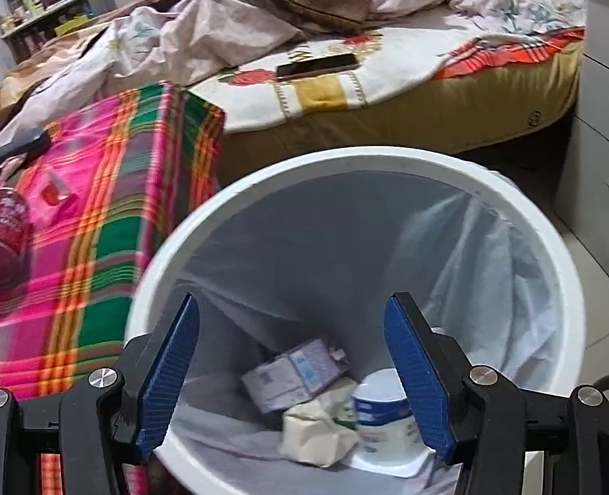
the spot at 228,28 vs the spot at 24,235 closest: The spot at 24,235
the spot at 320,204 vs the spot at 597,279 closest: The spot at 320,204
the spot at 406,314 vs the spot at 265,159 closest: The spot at 406,314
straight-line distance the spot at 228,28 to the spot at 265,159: 360 mm
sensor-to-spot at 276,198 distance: 270 mm
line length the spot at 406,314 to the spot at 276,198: 181 mm
